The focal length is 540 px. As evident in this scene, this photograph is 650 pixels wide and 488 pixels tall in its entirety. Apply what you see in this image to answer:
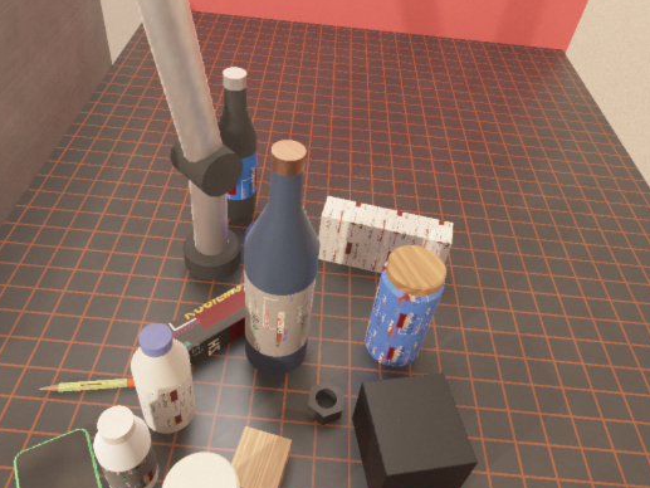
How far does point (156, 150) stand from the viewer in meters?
0.929

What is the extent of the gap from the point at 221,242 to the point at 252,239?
205mm

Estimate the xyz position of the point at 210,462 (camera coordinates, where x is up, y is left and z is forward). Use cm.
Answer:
(-17.4, 9.2, 43.5)

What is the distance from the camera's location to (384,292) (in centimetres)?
59.7

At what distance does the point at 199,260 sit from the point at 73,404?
0.735 feet

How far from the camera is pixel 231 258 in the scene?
2.386ft

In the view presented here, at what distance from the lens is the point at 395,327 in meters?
0.613

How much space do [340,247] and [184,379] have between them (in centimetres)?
30.5

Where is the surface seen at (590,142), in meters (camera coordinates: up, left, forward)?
(0.203, -0.530, 1.083)

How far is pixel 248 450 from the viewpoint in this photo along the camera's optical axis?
553 mm

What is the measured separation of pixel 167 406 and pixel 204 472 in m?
0.134

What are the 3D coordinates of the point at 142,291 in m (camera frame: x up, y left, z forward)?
(-0.063, 0.243, 0.714)

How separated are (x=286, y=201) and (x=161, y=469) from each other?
310 mm

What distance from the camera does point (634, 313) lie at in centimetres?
77.4

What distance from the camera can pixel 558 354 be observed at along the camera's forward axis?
2.336ft

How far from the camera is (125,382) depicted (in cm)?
61.0

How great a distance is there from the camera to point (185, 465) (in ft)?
1.415

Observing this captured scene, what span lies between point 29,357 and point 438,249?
1.713ft
